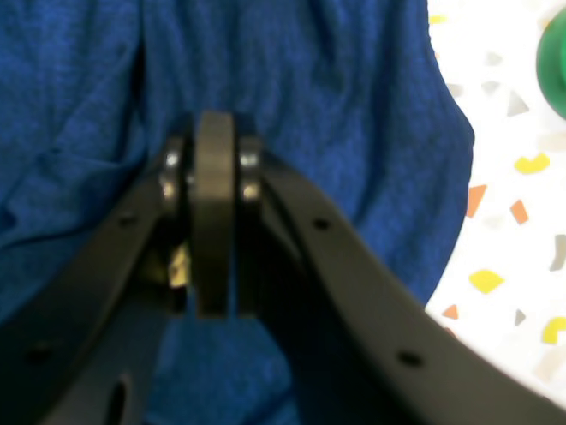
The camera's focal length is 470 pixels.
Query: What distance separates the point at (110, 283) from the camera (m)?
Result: 0.068 meters
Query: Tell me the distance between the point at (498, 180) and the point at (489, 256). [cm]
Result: 3.1 centimeters
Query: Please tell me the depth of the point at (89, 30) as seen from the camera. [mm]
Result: 157 millimeters
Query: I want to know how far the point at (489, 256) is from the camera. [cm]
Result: 20.2 centimeters
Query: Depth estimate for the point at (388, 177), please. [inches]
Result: 7.2 inches
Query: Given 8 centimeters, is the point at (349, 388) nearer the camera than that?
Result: Yes
